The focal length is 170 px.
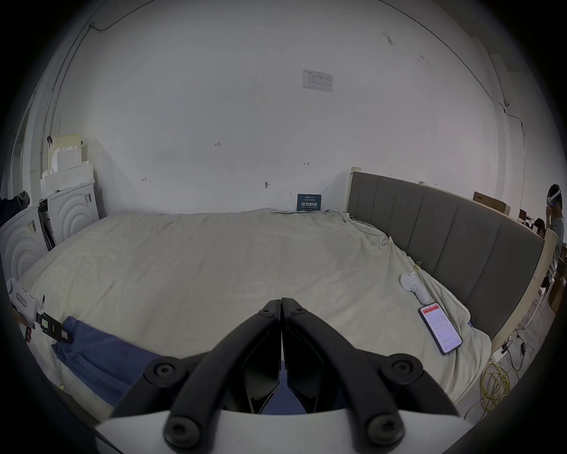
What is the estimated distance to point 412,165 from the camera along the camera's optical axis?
1.158m

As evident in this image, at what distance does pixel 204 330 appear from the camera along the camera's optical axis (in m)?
0.298

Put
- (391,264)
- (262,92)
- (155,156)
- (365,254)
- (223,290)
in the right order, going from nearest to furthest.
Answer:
(223,290) < (391,264) < (365,254) < (262,92) < (155,156)

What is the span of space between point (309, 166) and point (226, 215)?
648 mm

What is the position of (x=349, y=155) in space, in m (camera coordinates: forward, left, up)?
(1.104, -0.484, 0.525)

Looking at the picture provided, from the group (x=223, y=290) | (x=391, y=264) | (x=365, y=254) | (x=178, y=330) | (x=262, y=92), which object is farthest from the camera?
(x=262, y=92)

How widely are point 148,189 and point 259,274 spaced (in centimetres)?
120.0

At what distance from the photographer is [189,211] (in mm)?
1122

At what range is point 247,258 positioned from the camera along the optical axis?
0.566m

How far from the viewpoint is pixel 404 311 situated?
0.339m

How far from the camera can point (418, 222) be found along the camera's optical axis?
1.630ft

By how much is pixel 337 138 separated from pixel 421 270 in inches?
39.20

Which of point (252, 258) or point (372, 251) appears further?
point (372, 251)

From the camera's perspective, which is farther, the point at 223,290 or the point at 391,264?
the point at 391,264

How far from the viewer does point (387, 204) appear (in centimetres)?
69.1

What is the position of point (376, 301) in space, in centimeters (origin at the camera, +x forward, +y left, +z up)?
(38.2, -25.1, -20.2)

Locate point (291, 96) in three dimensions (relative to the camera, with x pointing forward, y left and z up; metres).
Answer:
(0.911, -0.052, 0.886)

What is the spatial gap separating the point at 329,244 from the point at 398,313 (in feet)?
1.242

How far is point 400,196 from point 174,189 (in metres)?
1.389

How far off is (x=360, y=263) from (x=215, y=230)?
65.7cm

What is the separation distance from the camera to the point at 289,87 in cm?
88.5

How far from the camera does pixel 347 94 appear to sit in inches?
36.24

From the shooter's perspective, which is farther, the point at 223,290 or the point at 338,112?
the point at 338,112
